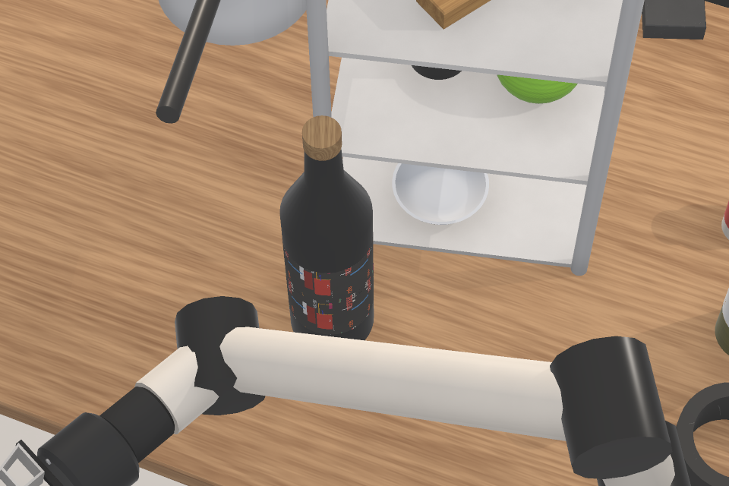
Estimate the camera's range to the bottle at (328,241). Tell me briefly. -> It's 1.35 metres away.
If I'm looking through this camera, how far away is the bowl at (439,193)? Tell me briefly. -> About 1.59 metres from the camera.
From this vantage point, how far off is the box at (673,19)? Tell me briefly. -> 1.68 metres from the camera.
